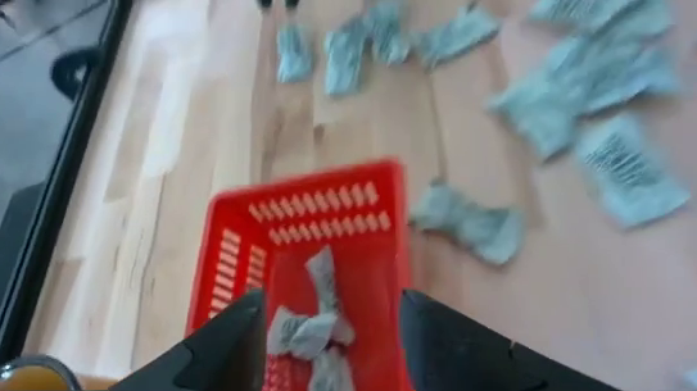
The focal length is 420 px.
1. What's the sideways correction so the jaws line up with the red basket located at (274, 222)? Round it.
1 in to the left
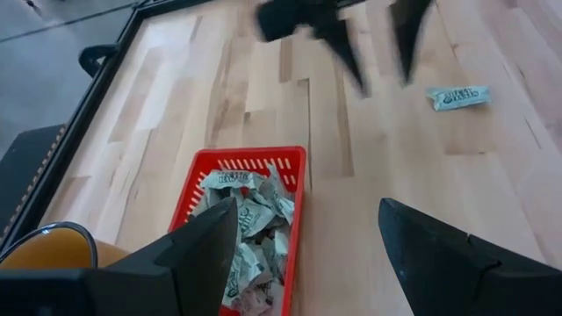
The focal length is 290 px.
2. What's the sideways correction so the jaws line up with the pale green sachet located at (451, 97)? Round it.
7 in to the right
